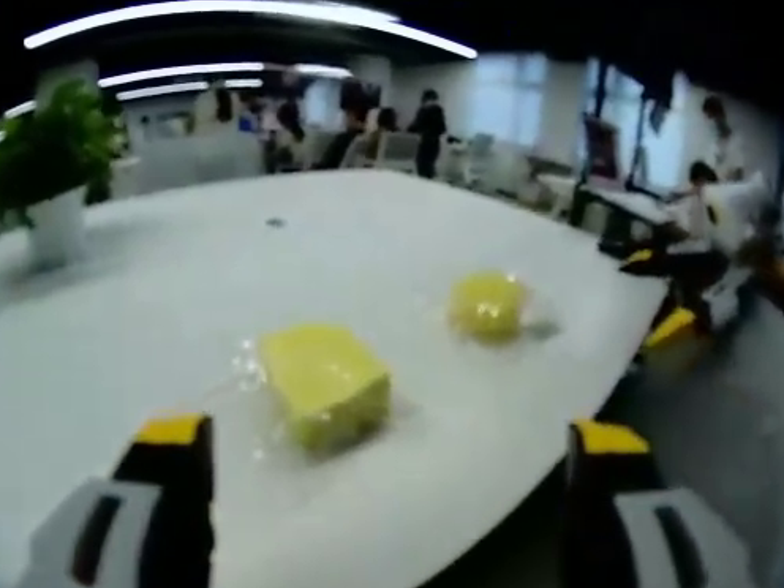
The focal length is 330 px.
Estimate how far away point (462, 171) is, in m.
3.281
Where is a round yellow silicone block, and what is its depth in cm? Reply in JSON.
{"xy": [489, 299], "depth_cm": 32.3}
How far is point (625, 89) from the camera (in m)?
2.956
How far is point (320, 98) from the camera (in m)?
5.142
